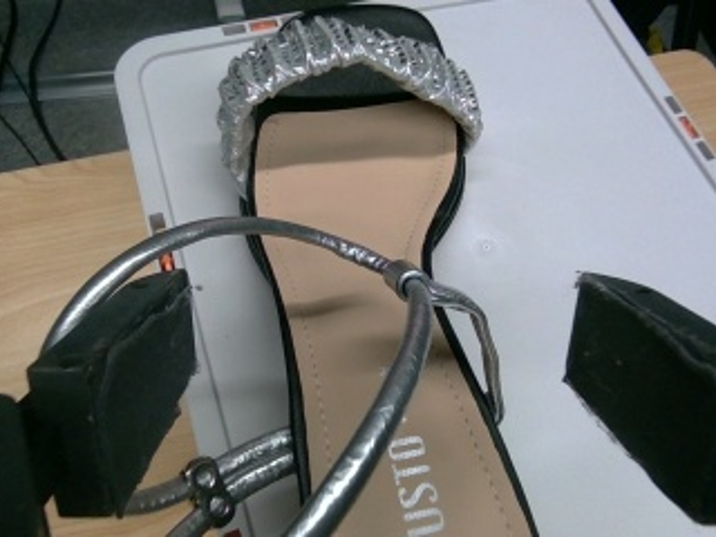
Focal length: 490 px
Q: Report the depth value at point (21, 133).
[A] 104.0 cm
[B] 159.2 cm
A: A
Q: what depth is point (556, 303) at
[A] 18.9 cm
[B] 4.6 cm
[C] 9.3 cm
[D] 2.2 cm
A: A
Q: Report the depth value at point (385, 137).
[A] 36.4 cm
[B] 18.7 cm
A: B
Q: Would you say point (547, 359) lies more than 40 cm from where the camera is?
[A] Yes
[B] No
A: B
